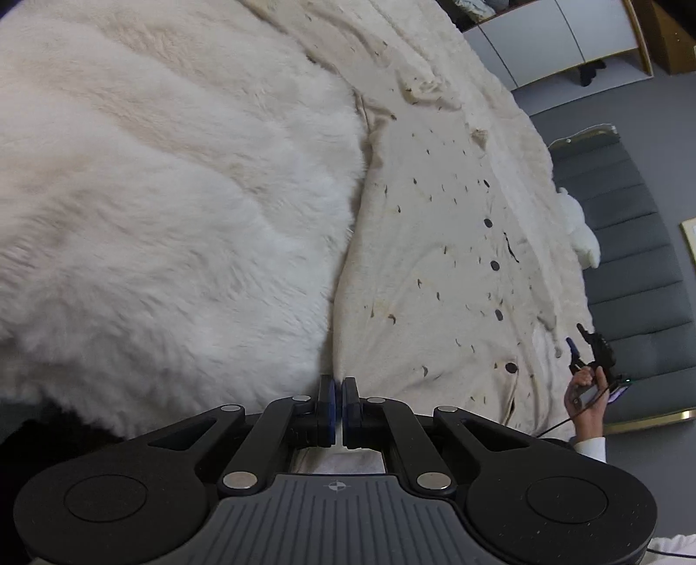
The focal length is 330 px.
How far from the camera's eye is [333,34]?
295mm

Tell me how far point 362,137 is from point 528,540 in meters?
0.30

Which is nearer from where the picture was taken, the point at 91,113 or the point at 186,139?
the point at 91,113

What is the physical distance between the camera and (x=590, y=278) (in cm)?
121.0

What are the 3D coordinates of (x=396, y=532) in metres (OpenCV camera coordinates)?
(0.010, 0.037, 0.045)

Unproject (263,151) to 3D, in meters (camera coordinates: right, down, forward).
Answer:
(-0.044, -0.096, 0.176)

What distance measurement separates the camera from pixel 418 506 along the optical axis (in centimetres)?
5.2

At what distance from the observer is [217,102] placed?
15.6 cm

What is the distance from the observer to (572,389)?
1.674ft

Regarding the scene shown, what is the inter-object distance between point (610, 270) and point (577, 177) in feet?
1.97

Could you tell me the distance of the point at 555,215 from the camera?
1107 millimetres

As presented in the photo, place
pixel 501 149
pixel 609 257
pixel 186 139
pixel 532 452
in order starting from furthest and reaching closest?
pixel 609 257 > pixel 501 149 > pixel 186 139 > pixel 532 452

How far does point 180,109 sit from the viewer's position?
0.14 m

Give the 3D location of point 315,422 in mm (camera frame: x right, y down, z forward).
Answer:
(-7, 37, 105)

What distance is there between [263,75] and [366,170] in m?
0.12

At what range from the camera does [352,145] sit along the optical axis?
25.4 cm

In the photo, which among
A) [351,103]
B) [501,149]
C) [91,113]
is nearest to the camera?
[91,113]

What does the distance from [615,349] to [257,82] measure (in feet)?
5.13

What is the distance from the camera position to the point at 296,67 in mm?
225

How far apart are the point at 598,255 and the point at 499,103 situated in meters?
0.82

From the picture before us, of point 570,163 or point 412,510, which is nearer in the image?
point 412,510

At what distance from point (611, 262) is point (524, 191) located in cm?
67.9

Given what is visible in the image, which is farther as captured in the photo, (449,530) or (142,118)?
(142,118)
